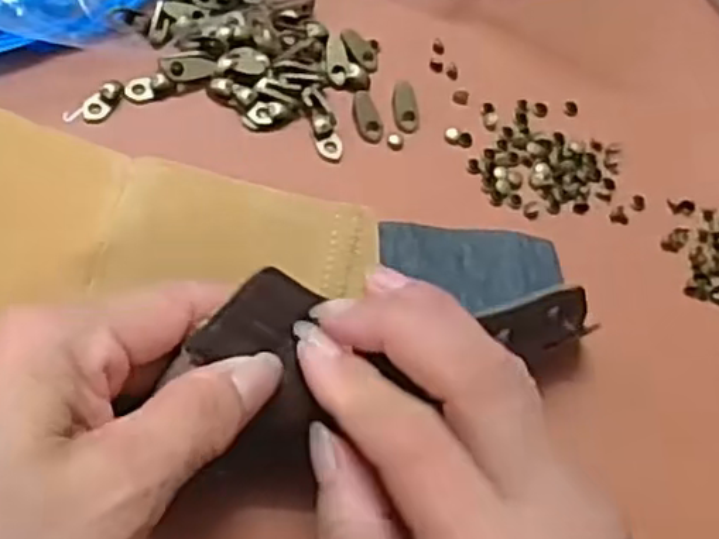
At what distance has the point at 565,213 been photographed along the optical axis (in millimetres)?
327

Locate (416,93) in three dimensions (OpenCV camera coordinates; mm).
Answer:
(20, -67, 331)

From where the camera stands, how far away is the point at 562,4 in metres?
0.361

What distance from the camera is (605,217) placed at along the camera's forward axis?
1.082ft

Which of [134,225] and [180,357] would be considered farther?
[134,225]

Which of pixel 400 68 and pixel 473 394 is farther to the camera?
pixel 400 68

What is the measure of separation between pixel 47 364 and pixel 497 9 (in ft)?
0.794

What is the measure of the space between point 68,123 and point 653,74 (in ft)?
0.738

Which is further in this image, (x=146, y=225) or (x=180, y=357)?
(x=146, y=225)

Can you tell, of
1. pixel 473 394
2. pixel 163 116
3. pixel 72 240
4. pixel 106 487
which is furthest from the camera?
pixel 163 116

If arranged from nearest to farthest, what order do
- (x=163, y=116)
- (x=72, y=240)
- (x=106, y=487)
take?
(x=106, y=487) → (x=72, y=240) → (x=163, y=116)

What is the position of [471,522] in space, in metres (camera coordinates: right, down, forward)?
(0.023, 0.055, 0.209)

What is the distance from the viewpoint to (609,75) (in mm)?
354

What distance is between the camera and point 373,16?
339 mm

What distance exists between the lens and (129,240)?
25.7 centimetres

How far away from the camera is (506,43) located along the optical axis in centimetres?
34.9

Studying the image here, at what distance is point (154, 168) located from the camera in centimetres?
26.6

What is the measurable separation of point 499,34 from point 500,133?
46 mm

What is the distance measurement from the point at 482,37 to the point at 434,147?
0.183ft

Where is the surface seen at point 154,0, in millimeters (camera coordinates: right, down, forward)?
(-76, -100, 312)

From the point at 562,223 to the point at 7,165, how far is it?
192 millimetres

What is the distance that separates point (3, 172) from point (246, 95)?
3.57 inches

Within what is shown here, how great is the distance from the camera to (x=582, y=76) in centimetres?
35.1
